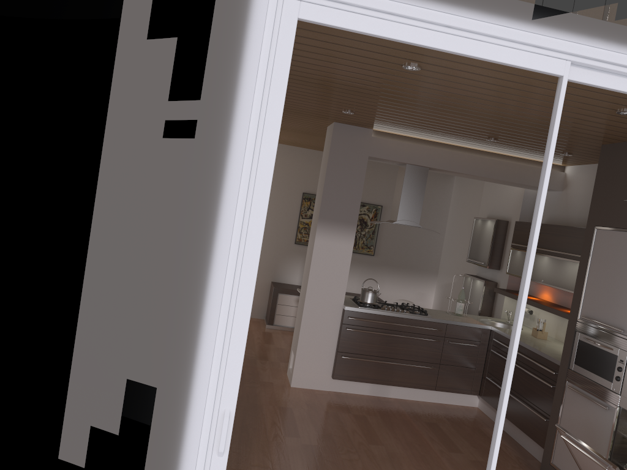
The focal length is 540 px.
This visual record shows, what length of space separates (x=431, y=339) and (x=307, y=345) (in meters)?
1.28

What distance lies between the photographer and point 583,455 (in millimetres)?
3504

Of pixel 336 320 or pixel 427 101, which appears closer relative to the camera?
pixel 427 101

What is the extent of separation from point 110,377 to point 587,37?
212cm

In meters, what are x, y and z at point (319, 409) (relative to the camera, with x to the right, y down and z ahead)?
(0.06, 1.62, 5.02)

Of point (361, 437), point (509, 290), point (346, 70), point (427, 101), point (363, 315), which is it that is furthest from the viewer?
point (509, 290)

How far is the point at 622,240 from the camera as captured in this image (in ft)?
13.0

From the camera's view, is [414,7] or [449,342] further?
[449,342]

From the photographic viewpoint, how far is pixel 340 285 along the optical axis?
5505 mm

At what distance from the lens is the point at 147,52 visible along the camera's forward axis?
1802mm

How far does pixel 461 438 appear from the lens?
4.89 meters

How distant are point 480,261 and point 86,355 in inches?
221

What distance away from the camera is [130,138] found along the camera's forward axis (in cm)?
181

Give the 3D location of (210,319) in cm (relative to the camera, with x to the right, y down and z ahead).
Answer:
(-36, 29, 190)

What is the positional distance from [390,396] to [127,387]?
4226 millimetres

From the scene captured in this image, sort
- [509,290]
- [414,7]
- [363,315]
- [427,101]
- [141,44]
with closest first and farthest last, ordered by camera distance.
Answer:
1. [141,44]
2. [414,7]
3. [427,101]
4. [363,315]
5. [509,290]

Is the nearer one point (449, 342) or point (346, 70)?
point (346, 70)

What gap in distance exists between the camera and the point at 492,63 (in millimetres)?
2743

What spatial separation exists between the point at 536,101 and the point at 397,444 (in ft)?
9.52

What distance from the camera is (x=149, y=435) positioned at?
1.90m

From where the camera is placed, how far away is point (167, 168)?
1.84 metres

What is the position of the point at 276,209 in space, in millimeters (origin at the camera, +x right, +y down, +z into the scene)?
(-566, -388, 8292)

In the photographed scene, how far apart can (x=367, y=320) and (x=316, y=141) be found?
274 cm
